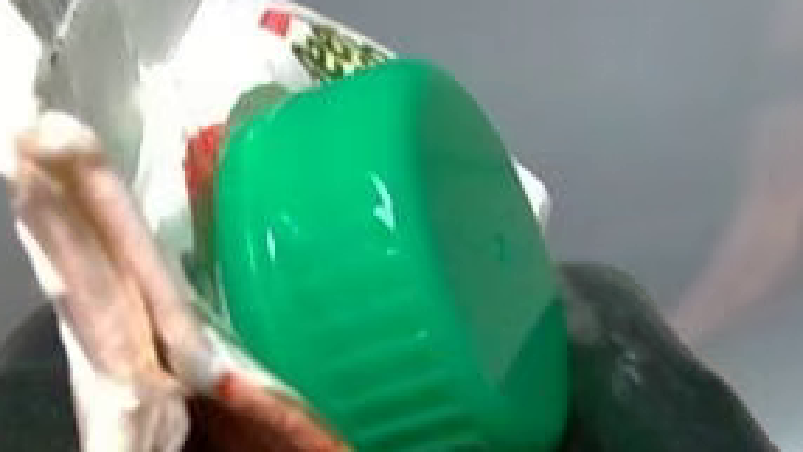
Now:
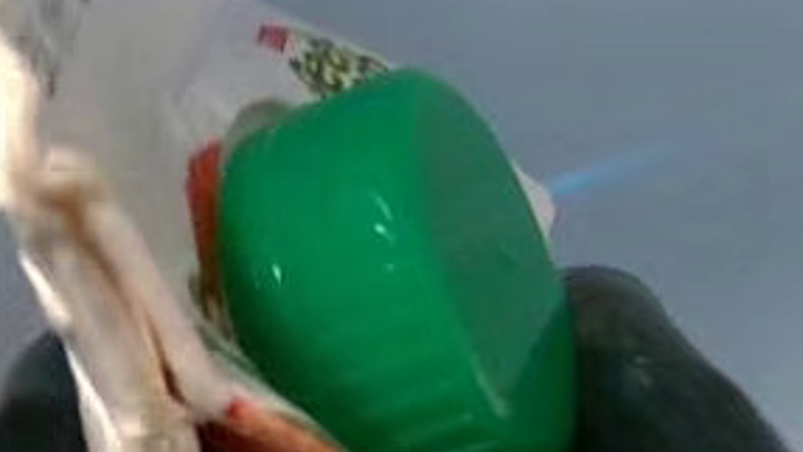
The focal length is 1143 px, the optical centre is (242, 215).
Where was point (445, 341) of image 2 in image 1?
moved
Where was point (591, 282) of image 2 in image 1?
on the gripper
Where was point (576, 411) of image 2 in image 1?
on the gripper
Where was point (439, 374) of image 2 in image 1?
moved
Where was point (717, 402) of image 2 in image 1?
on the gripper
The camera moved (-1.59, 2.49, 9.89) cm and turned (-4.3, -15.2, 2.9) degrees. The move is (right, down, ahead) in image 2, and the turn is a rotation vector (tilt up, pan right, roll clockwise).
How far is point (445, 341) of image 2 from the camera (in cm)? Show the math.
Match in image 1: it moved, so can't triangulate
Depth ~ 6.8 cm
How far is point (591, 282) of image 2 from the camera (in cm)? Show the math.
Match in image 1: it moves with the camera, so can't triangulate
Depth ~ 8.3 cm
